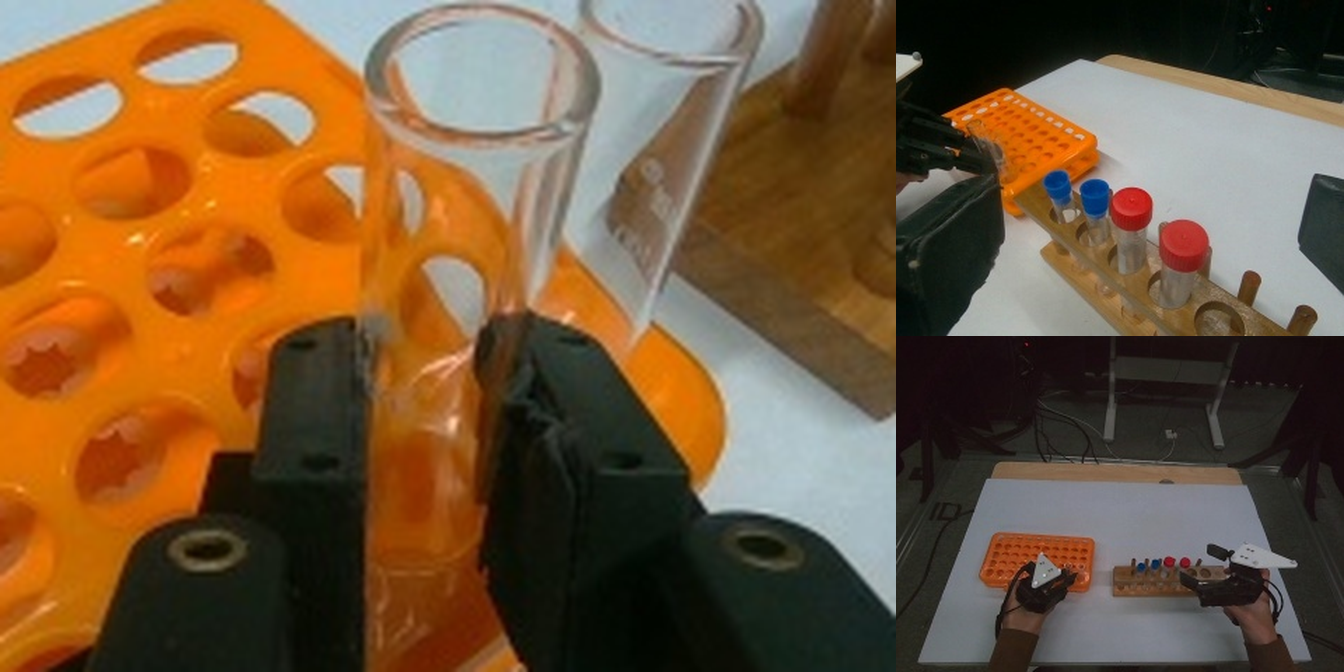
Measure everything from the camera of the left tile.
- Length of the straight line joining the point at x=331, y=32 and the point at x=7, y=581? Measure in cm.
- 18.1 cm
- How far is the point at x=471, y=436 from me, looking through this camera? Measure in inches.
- 3.4 in
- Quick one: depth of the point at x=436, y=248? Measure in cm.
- 7.1 cm
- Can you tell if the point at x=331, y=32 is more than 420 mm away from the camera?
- nope
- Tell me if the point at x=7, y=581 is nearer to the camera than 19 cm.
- yep
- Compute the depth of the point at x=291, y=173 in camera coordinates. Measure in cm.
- 14.6 cm
